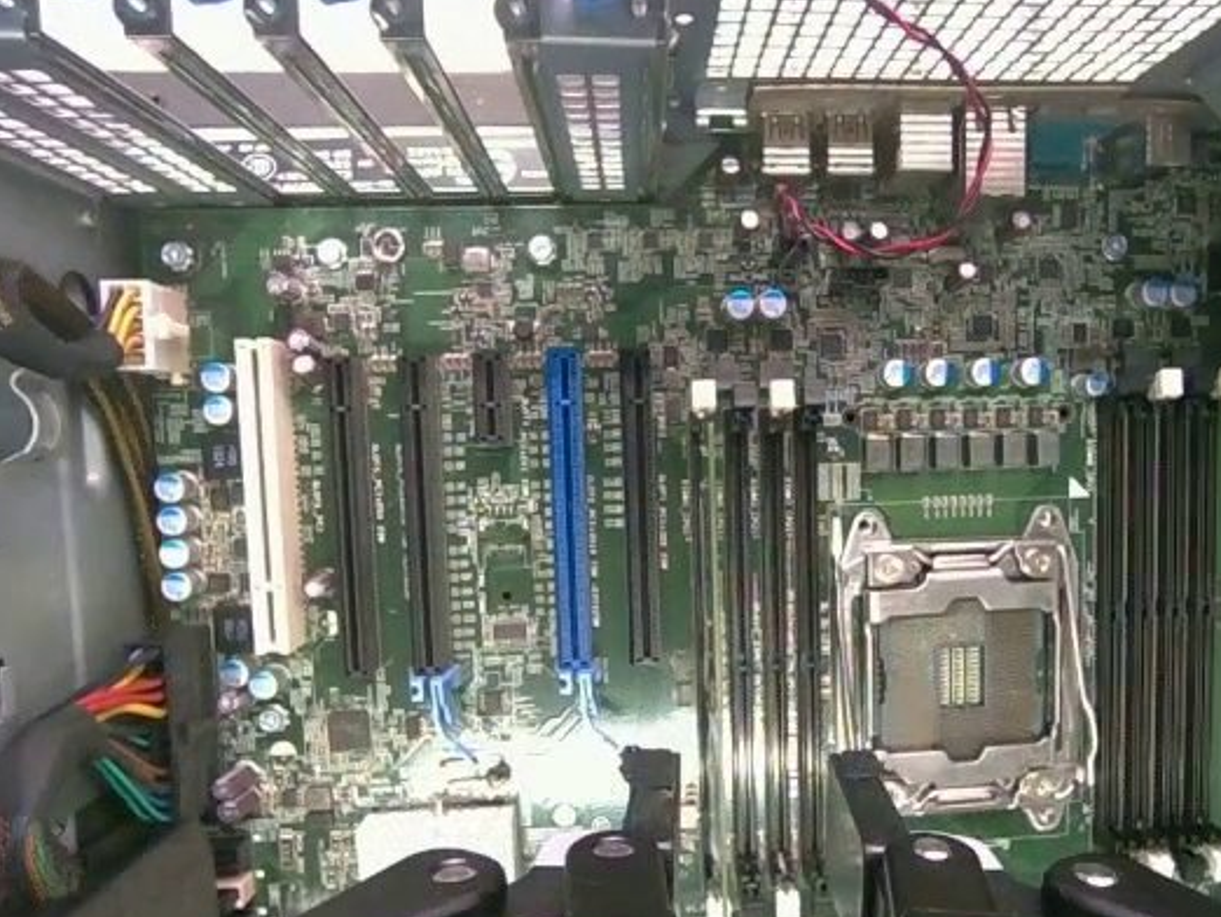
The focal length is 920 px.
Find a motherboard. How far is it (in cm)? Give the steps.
Position in the image: (548, 487)
Edge pixels: (214, 630), (1096, 563)
Apparent span = sqrt((1096 - 214)**2 + (630 - 563)**2) = 885 px
Real span ~ 26.2 cm
Distance from the camera = focal length * real span / apparent span = 920 * 26.2 / 885 = 27.2 cm
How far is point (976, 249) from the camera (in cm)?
27.5
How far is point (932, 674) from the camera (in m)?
0.281
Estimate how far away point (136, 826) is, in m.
0.238
